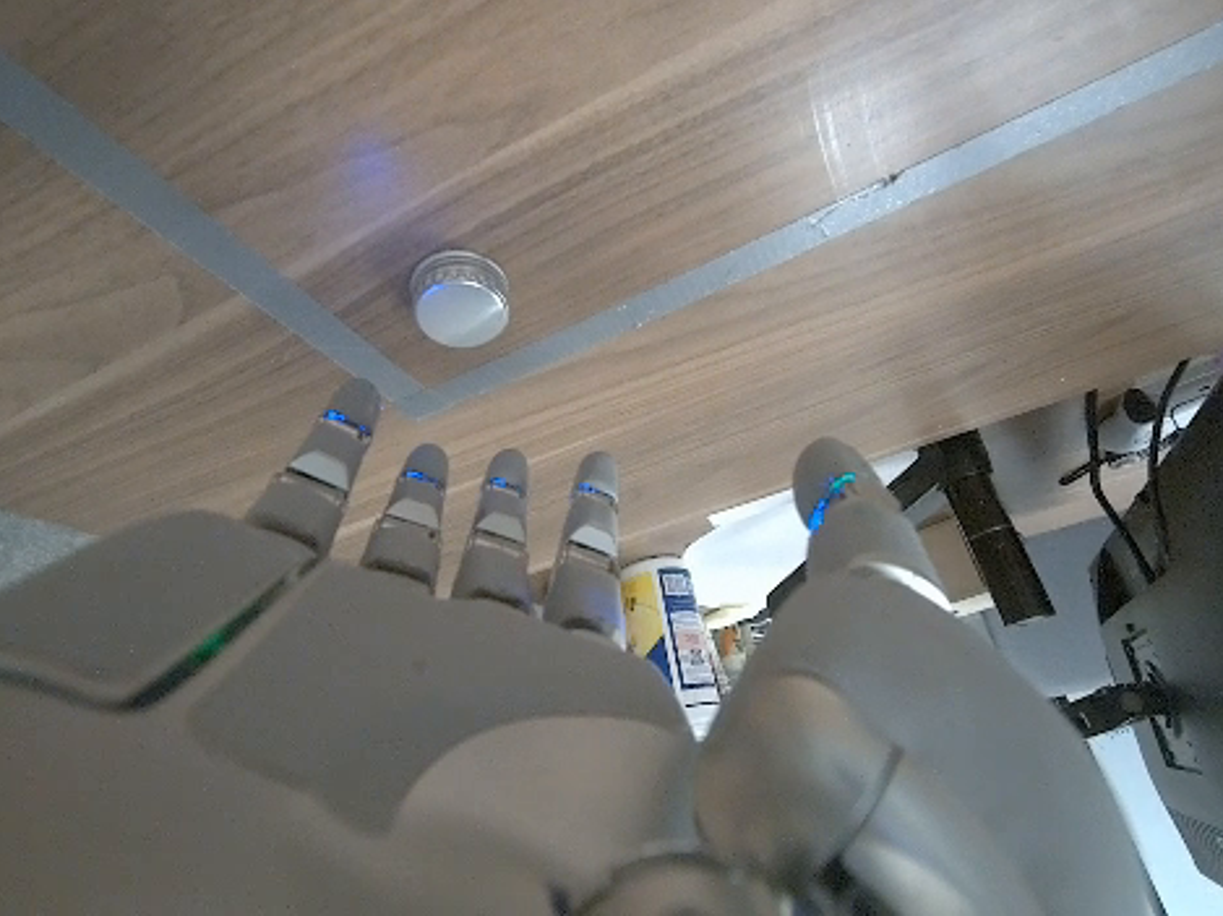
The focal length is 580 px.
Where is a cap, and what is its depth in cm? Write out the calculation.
Location: (460, 301)
Opposite edges: (460, 249), (460, 348)
Span in the image = 348 − 249 = 99 px
Actual span ≈ 3.7 cm
Depth = focal length × actual span ÷ span in the image = 580 × 3.7 ÷ 99 = 21.7 cm
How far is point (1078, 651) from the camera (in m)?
1.092
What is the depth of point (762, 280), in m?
0.263
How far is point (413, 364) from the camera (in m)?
0.272
